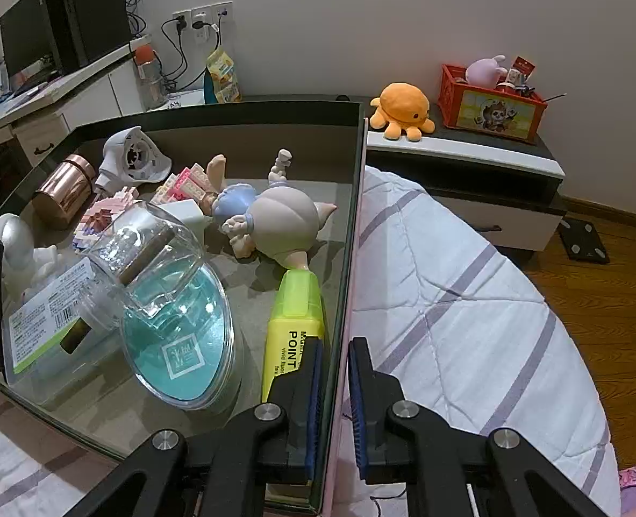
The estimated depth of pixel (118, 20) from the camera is 79.1 cm.
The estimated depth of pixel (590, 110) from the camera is 88.3 cm.
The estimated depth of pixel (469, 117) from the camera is 87.3 cm.
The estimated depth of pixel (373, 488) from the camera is 11.1 cm.
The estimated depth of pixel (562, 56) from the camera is 77.7 cm.
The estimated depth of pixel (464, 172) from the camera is 88.5 cm.
